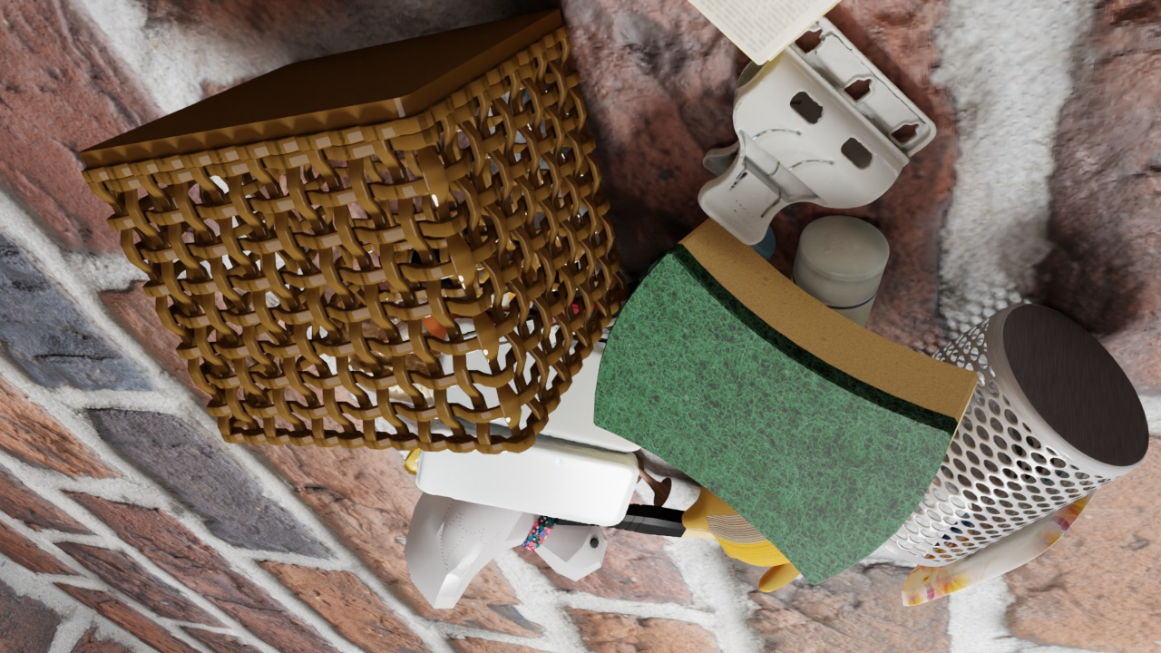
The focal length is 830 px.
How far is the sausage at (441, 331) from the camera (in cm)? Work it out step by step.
Opposite edges: (425, 328), (580, 309)
True size across the view ≈ 14.9 cm
Apparent size = √((580 - 425)² + (328 - 309)²) = 156 px
Depth = focal length × true size / apparent size = 830 × 14.9 / 156 = 79.3 cm
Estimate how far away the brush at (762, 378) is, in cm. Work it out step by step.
Opposite edges: (619, 315), (924, 495)
True size across the view ≈ 27.1 cm
Apparent size = √((924 - 619)² + (495 - 315)²) = 354 px
Depth = focal length × true size / apparent size = 830 × 27.1 / 354 = 63.5 cm
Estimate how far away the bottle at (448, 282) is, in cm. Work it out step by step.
Opposite edges: (409, 261), (579, 309)
True size across the view ≈ 16.0 cm
Apparent size = √((579 - 409)² + (309 - 261)²) = 177 px
Depth = focal length × true size / apparent size = 830 × 16.0 / 177 = 75.0 cm
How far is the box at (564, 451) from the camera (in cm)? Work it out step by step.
Opposite edges: (415, 467), (638, 467)
True size across the view ≈ 20.8 cm
Apparent size = 638 - 415 = 223 px
Depth = focal length × true size / apparent size = 830 × 20.8 / 223 = 77.4 cm
